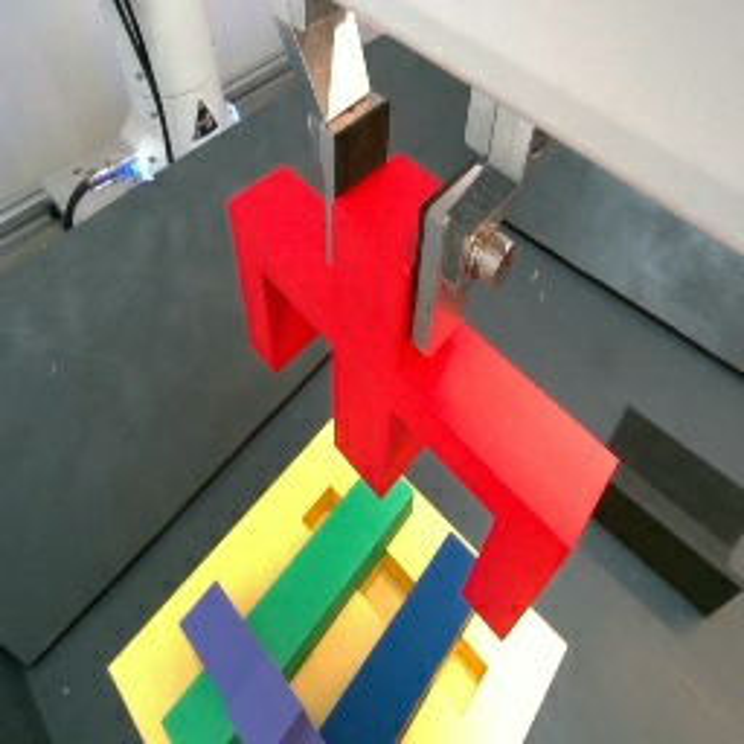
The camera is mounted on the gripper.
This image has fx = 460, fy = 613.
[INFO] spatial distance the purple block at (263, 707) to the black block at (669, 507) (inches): 15
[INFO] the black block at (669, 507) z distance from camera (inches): 17
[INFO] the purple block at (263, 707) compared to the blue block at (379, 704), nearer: purple block
